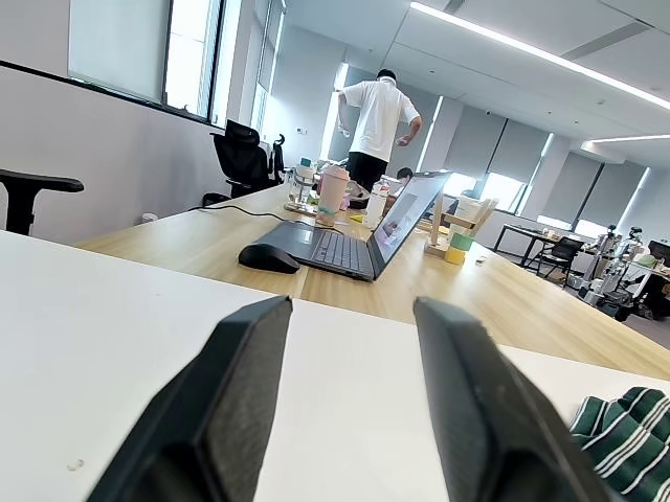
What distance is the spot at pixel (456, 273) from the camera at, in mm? Looks like 788 mm.
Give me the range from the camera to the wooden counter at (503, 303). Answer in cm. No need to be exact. It's roughly 64 cm from the lens.
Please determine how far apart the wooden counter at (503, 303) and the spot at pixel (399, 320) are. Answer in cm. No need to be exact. My estimate is 33 cm.
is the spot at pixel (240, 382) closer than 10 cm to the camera yes
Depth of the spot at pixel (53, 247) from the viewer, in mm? It's roughly 351 mm from the lens.
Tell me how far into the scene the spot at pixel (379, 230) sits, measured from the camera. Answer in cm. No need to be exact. Maybe 77 cm.
